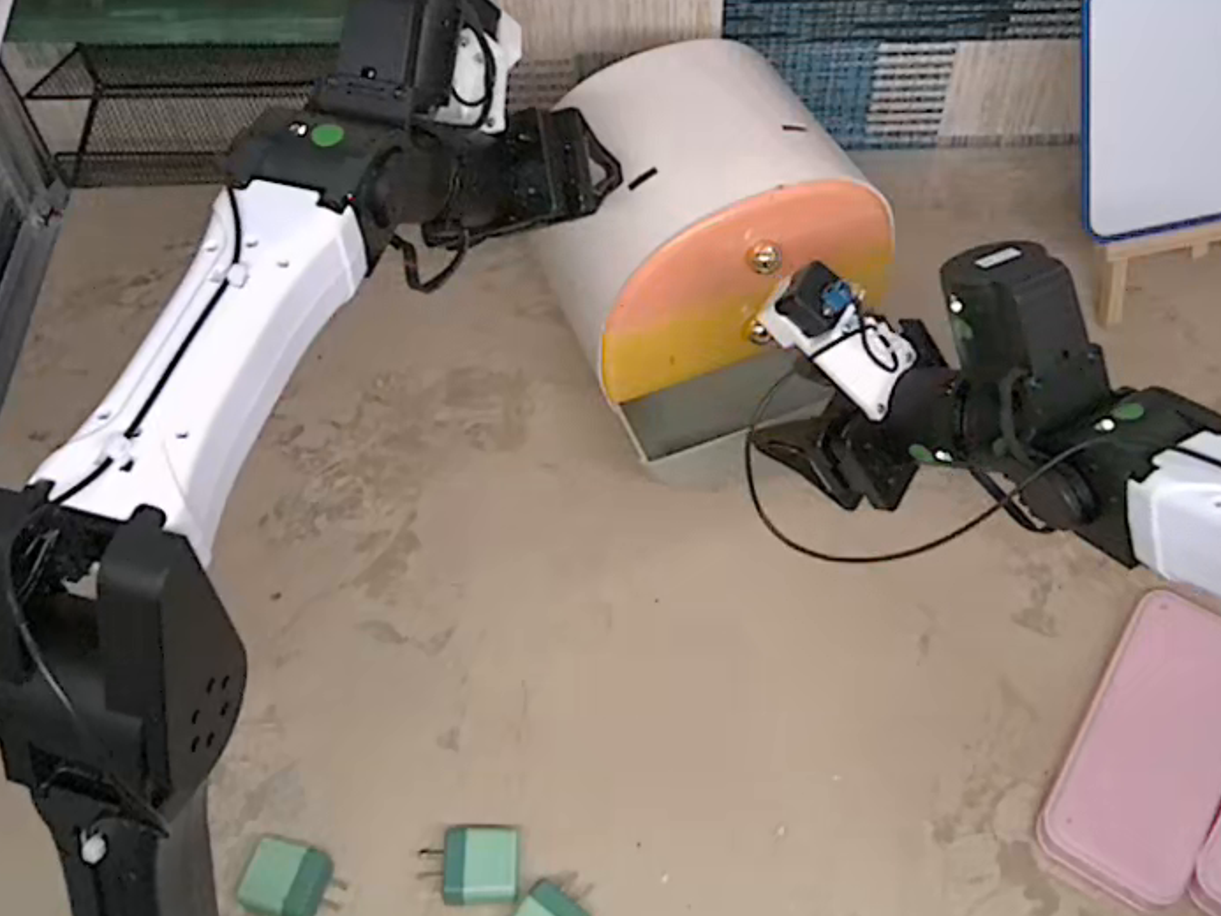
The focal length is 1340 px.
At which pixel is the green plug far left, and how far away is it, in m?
(291, 881), 0.820 m
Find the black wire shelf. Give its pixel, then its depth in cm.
(125, 80), 117.9 cm
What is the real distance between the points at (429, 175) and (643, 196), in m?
0.236
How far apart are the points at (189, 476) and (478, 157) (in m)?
0.292
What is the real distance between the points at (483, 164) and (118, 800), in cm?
37.4
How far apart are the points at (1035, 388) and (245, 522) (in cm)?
60.2
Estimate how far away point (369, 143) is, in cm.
63.1
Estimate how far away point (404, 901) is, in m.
0.832
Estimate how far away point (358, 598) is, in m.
0.968
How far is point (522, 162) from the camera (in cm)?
77.7
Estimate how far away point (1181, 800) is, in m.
0.846
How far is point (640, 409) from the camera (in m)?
0.952
